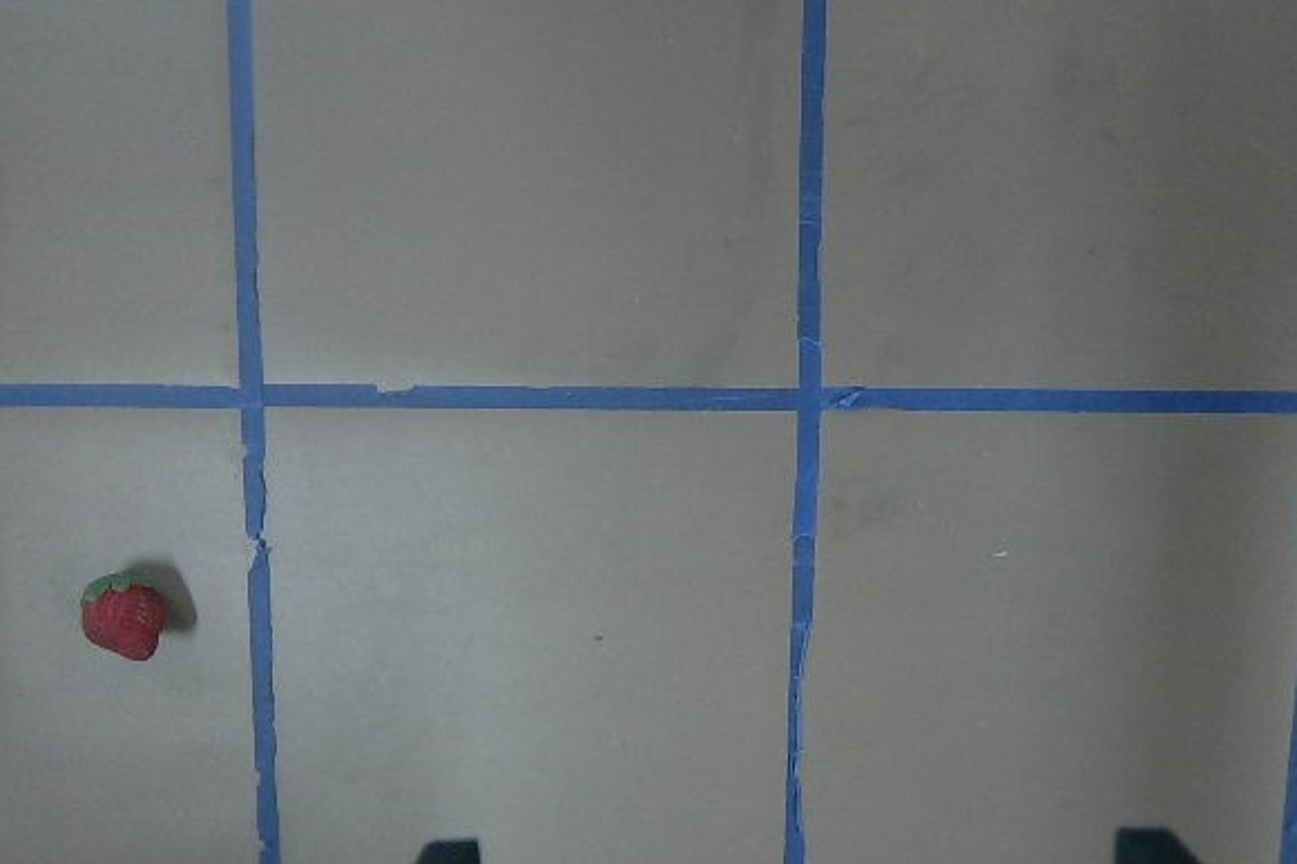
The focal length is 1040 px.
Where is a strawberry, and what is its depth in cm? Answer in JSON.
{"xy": [121, 610], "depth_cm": 43.1}
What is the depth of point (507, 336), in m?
0.449
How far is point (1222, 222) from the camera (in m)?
0.451
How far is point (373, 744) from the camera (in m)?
0.471
